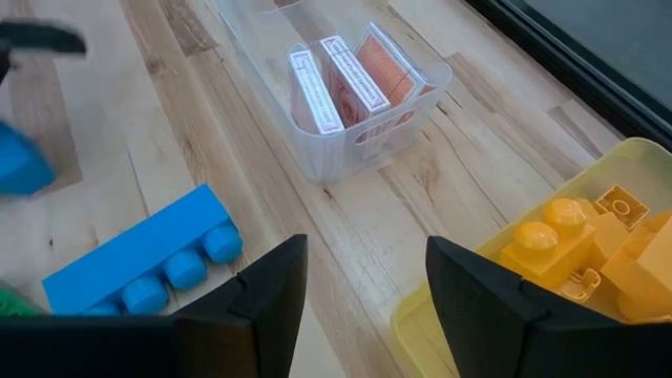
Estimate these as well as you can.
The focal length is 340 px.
> If the image were displayed upside down on a monitor, which of the large blue plastic brick located at (110,284) or the small blue brick located at (26,173) would a viewer see further up the screen?
the large blue plastic brick
> Cropping slivers off the image's lower edge, which object is lost sooner, the small blue brick located at (26,173) or the large blue plastic brick located at (110,284)?
the large blue plastic brick
